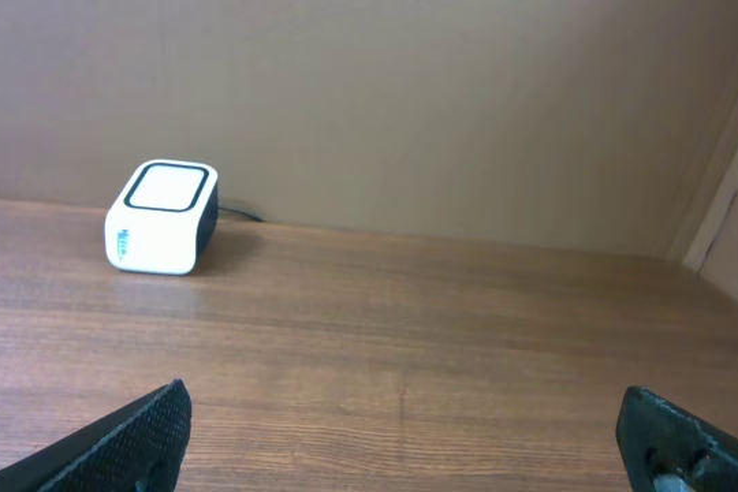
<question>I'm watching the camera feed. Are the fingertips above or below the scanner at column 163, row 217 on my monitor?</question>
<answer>Below.</answer>
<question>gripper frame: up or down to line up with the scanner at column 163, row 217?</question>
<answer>Down.</answer>
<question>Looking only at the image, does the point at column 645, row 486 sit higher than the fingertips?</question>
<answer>No.</answer>
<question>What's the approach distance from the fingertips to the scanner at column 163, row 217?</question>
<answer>About 35.0 centimeters.</answer>
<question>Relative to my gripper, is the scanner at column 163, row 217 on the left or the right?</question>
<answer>Left.</answer>
